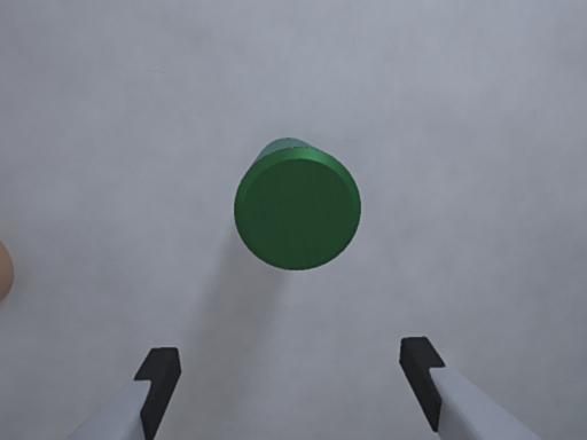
Along the viewing direction, how far away is the can at <296, 206>?
~4.9 inches
I need the actual distance from the can at <296, 206> to the surface at <584, 427>, not the on-screen one.
~18.2 inches
How far off is the surface at <514, 303> from the surface at <533, 363>?
~3.1 inches
How far away does the surface at <65, 111> sit from the point where this was shot?
~9.2 inches
Is the surface at <264, 224> at a shallower depth than the surface at <436, 297>? Reply YES or NO.
YES
Estimate depth: the surface at <514, 303>.
~11.8 inches
Tell me the distance from the viewpoint to the surface at <56, 379>.
~11.8 inches
Guess how far the surface at <584, 427> is from the lens.
~13.8 inches
